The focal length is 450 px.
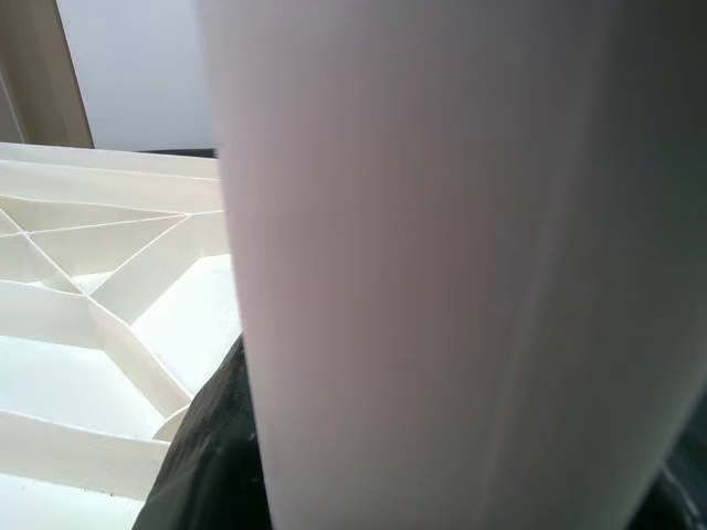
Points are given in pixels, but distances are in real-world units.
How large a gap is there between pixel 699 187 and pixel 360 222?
3.7 cm

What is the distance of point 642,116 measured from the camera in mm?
46

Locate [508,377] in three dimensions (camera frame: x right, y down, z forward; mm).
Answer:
(20, 15, 58)

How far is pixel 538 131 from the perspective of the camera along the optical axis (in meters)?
0.047

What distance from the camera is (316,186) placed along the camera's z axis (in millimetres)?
54

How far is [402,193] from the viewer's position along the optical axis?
51mm

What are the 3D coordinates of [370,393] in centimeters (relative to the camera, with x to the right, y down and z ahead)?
(0.2, 1.8, 6.1)

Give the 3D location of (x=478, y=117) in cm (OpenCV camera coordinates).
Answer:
(1.3, -1.5, 4.7)

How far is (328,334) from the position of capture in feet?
0.194

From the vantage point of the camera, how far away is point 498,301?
54mm

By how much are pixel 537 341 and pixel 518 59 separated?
0.108ft

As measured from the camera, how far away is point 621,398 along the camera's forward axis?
0.196 ft

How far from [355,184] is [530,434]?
0.043 metres

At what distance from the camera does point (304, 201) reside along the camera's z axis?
5.5 cm

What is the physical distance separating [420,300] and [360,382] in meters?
0.015

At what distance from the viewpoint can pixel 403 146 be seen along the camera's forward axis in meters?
0.050

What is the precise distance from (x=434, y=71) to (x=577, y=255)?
2.6cm
